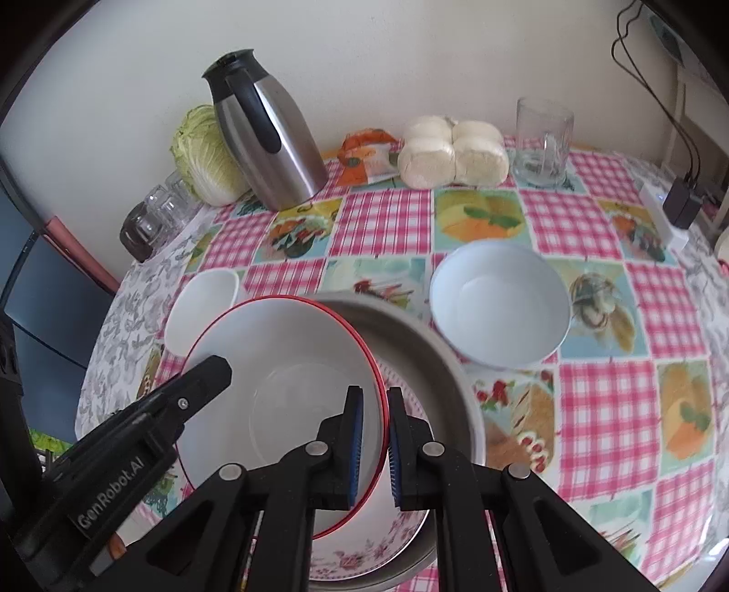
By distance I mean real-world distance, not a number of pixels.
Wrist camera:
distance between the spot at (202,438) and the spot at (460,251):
0.230 m.
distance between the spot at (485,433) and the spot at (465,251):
0.152 m.
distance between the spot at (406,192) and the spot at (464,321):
0.224 m.
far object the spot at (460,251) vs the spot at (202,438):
The spot at (460,251).
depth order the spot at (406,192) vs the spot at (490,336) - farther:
The spot at (406,192).
